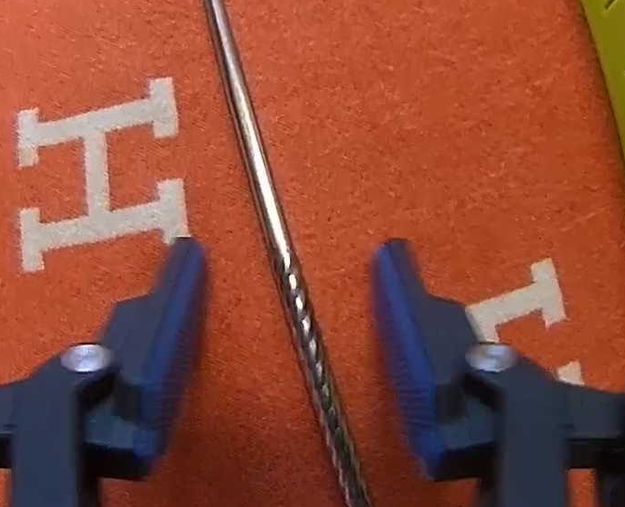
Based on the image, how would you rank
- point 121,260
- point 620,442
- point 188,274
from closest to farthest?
point 620,442 → point 188,274 → point 121,260

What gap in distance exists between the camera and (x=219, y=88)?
139 mm

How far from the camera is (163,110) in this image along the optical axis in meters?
0.14

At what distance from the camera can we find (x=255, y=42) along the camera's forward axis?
14.2 cm

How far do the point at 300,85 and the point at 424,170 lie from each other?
0.130 feet

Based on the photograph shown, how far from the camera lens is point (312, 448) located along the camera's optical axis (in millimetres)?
129

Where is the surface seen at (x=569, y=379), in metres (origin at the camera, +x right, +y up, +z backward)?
(0.066, -0.036, -0.133)

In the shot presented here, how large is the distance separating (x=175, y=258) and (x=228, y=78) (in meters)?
0.05

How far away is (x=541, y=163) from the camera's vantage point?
141 millimetres

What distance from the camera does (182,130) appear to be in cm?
13.8

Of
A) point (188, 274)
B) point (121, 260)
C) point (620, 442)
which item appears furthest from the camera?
point (121, 260)

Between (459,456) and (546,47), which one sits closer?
(459,456)

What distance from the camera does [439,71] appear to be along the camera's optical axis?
0.14 m

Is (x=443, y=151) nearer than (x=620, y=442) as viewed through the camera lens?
No

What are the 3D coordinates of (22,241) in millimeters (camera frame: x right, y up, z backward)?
(-75, 0, -132)

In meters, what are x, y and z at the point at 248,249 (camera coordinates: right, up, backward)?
(-0.015, 0.001, -0.134)

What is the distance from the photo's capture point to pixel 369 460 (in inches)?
5.05

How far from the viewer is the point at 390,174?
0.14 meters

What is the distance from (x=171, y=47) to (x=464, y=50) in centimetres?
8.2

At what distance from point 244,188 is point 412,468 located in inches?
3.20

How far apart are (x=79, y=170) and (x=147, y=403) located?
7.9cm

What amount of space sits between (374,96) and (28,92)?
9.7 centimetres
